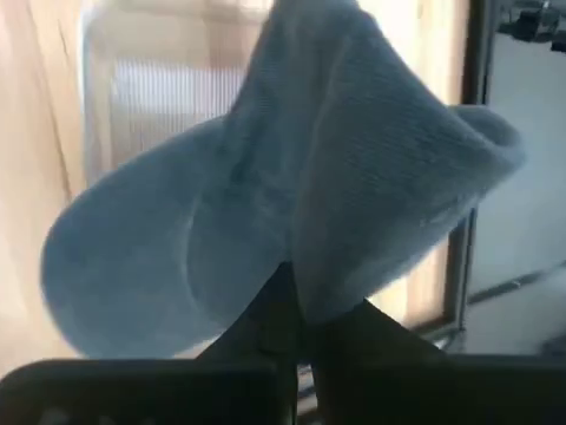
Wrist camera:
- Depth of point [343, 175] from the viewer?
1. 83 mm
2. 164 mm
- 1
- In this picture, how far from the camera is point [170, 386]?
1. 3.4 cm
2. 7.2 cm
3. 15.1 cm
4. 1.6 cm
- 1
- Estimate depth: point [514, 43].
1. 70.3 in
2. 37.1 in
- 1
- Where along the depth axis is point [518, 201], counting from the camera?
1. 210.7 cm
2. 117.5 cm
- 1
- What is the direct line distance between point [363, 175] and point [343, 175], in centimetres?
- 0.4 cm
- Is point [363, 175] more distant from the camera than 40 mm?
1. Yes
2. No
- 1
